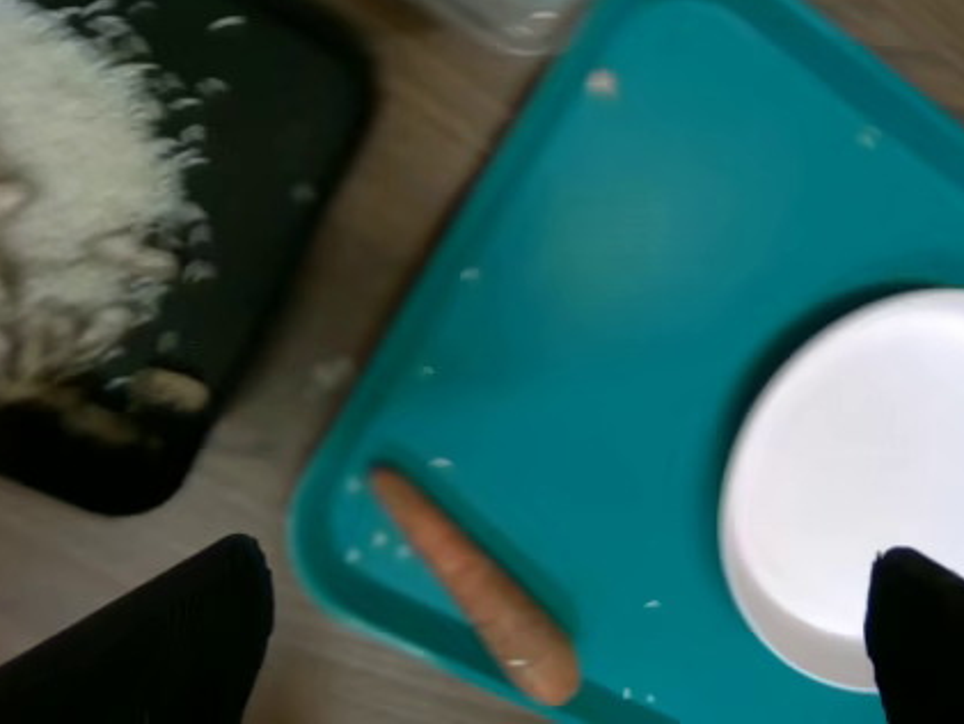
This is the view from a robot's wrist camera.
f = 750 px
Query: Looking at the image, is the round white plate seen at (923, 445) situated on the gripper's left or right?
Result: Right
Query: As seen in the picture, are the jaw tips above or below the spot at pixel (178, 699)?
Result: Above
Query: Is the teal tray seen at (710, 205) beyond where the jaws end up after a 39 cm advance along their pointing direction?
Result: No
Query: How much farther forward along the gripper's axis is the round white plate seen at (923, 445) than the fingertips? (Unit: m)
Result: 0.21 m
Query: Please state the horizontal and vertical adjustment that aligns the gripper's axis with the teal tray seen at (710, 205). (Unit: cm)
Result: Right 6 cm / down 2 cm
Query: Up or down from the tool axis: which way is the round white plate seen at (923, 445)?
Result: Down
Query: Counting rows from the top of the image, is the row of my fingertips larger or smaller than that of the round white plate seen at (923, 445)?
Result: Larger
